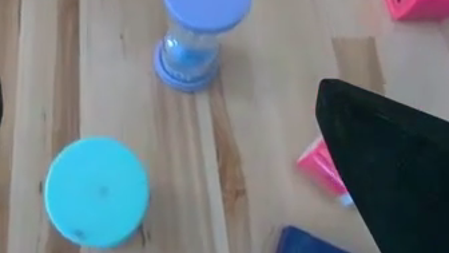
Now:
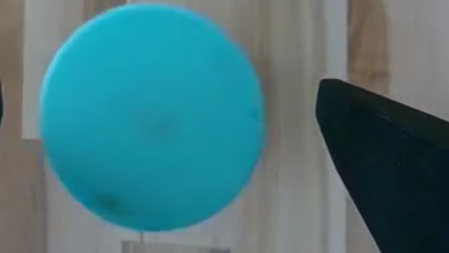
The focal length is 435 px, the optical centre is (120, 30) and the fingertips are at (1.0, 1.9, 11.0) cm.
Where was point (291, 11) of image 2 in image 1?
[183, 153]
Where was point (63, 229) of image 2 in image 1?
out of view
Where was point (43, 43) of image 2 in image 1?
[24, 182]
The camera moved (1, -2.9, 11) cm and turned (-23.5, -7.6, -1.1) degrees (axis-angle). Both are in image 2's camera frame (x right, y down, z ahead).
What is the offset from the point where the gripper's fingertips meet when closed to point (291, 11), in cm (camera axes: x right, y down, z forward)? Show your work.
Match in image 1: (183, 153)
Lens distortion: small
Without the rotation = (183, 153) rotated by (23.5, 7.6, 1.1) degrees = (241, -27)
Parallax in x = 241 - 291 = -50 px
Pixels from centre = 241 - 120 = 121 px
Depth = (focal length * move right - pixels from centre * move ahead) / parallax = (435 * 1 - 121 * 11) / (-50) = (435 - 1331) / (-50) = -896 / (-50) = 17.9 cm
Right of the camera = (x - centre x) * depth / focal length = (291 - 120) * 17.9 / 435 = 7.0 cm
Down from the camera = (y - centre y) * depth / focal length = (11 - 30) * 17.9 / 435 = -0.8 cm
Offset = (right, down, depth) - fingertips = (7.0, -0.8, 17.9) - (1.0, 1.9, 11.0) = (6.0, -2.7, 6.9) cm
Between the fingers? no
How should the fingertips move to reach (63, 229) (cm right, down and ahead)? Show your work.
Match in image 1: out of view, so can't triangulate
Estimated depth: about 18.3 cm
Right of the camera = (x - centre x) * depth / focal length = (63 - 120) * 18.3 / 435 = -2.4 cm
Down from the camera = (y - centre y) * depth / focal length = (229 - 30) * 18.3 / 435 = 8.4 cm
Offset = (right, down, depth) - fingertips = (-2.4, 8.4, 18.3) - (1.0, 1.9, 11.0) = (-3.4, 6.5, 7.3) cm
Between the fingers? no
